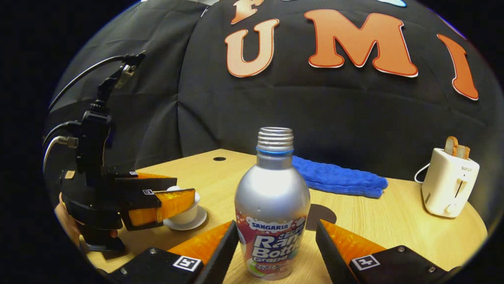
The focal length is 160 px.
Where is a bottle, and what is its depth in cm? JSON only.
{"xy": [272, 211], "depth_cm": 10.4}
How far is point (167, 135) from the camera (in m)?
0.820
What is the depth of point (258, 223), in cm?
10.7
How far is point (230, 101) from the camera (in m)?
0.677
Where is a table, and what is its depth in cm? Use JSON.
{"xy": [393, 220], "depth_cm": 26.5}
